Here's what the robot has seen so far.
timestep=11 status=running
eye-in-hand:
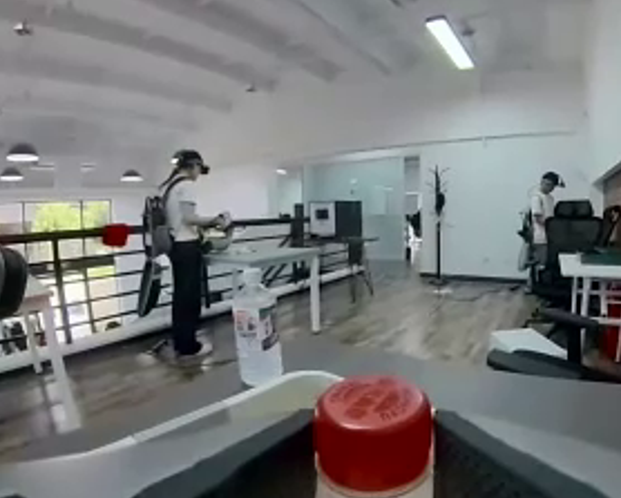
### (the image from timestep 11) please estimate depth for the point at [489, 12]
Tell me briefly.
Somewhere near 9.0 feet.

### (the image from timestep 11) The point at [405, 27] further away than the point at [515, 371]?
Yes

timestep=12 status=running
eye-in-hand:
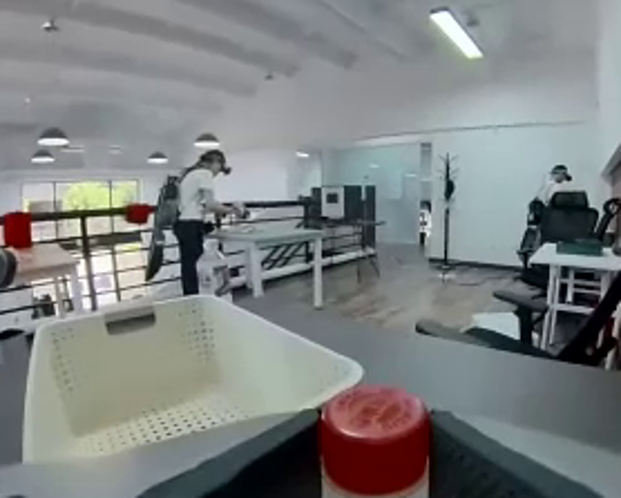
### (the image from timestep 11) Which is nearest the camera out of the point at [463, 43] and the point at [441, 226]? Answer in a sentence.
The point at [463, 43] is nearer the lens.

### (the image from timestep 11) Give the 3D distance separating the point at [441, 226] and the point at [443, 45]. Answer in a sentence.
It comes to 8.5 feet.

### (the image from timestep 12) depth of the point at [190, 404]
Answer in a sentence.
Its depth is about 1.6 feet.

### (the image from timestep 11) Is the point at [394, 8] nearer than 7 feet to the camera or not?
No

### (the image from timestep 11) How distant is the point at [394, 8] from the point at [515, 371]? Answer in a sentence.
They're about 13.7 feet apart.

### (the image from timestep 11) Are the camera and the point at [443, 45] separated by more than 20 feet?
No

